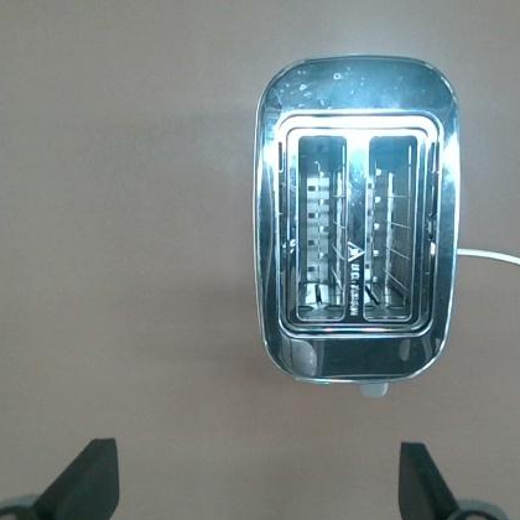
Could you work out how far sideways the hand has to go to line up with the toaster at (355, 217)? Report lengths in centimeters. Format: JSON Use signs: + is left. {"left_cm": -5.9}
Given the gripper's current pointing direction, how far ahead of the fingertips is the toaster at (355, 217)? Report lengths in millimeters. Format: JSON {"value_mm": 214}
